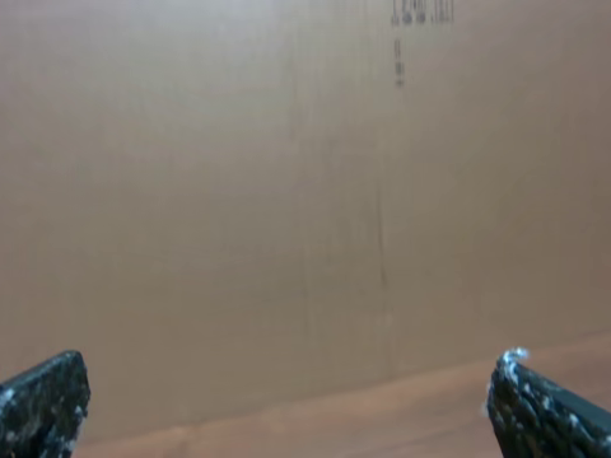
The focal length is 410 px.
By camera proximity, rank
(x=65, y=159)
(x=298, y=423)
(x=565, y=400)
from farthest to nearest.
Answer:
(x=298, y=423)
(x=65, y=159)
(x=565, y=400)

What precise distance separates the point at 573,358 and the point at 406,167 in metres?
0.465

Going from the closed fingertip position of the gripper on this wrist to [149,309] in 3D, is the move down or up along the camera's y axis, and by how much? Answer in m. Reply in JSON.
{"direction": "down", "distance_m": 0.093}

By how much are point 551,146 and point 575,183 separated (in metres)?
0.092

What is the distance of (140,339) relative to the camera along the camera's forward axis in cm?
64.1

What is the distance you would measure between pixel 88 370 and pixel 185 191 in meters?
0.316

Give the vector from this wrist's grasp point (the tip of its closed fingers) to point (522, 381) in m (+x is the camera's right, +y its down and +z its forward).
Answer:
(0.048, -0.003, -0.011)

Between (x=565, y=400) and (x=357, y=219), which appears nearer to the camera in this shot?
(x=565, y=400)

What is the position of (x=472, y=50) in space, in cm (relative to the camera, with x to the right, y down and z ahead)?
(28.8, -30.9, 71.9)

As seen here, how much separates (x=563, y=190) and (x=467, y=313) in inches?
11.79

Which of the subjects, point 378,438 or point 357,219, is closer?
point 378,438

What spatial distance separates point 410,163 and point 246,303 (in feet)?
1.200

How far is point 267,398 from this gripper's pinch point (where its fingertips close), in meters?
0.658

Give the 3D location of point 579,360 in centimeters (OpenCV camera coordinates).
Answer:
(49.0, 23.6, 74.8)

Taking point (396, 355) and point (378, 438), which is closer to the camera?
point (378, 438)

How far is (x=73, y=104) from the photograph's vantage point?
1.912ft

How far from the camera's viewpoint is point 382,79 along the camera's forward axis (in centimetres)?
68.8

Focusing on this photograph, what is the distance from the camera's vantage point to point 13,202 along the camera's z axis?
0.579 meters

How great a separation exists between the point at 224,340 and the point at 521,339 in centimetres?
56.8

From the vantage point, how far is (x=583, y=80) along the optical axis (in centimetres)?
77.8

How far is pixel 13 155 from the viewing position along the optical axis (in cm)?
57.2

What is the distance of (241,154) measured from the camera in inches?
25.52

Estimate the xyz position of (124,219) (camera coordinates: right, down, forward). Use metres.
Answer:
(-0.276, -0.014, 0.618)

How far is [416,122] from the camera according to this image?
28.04 inches

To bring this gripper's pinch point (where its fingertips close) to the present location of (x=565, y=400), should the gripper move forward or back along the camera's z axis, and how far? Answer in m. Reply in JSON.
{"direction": "back", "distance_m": 0.022}

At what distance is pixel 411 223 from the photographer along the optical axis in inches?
28.81

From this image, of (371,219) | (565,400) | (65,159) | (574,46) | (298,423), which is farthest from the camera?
(574,46)
